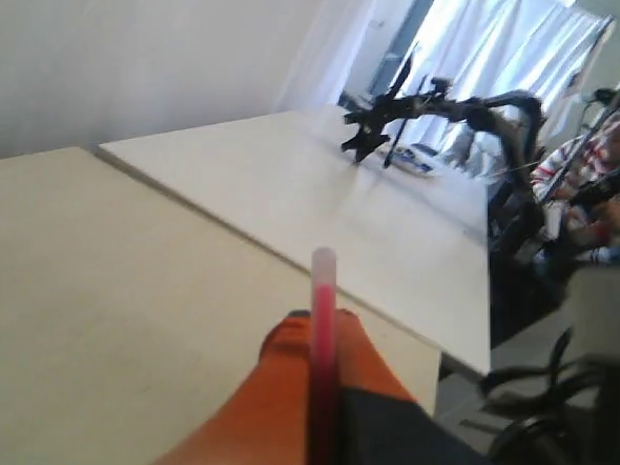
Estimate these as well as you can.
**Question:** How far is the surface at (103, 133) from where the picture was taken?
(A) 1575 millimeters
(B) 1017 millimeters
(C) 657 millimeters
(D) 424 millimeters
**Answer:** (B) 1017 millimeters

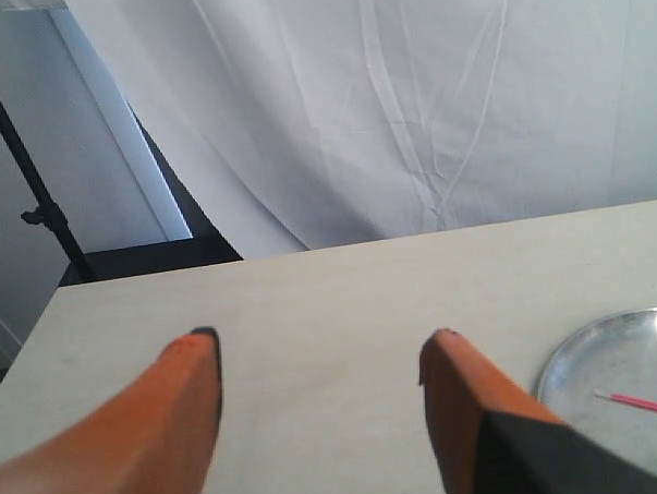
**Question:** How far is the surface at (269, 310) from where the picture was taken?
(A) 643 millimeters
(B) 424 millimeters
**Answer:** (A) 643 millimeters

